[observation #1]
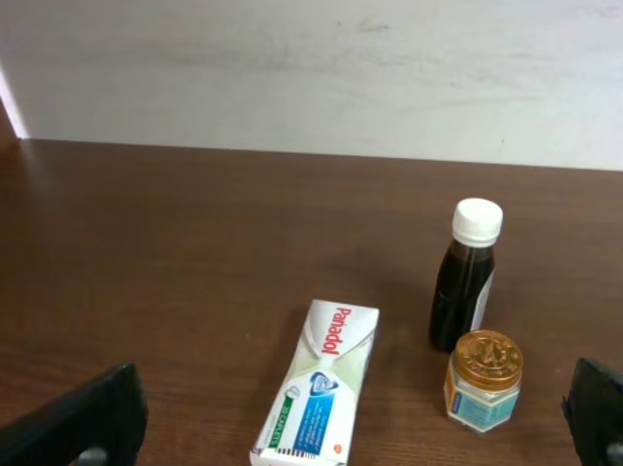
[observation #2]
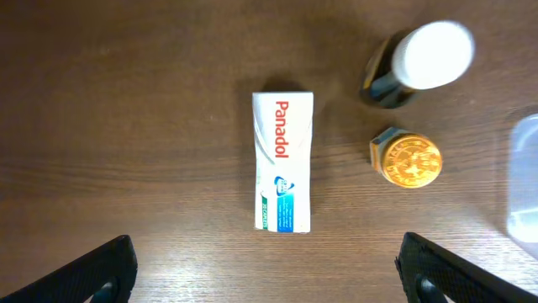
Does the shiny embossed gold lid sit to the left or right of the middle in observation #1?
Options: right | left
right
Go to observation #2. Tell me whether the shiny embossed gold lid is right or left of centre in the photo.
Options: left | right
right
